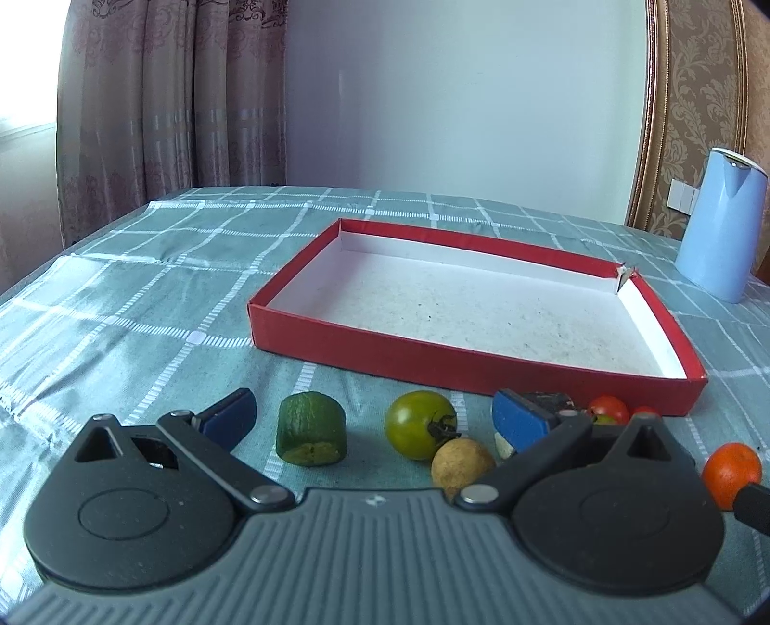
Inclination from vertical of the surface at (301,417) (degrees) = 80
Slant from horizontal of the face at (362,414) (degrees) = 0
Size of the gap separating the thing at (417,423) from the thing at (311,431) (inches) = 0.7
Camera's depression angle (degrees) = 32
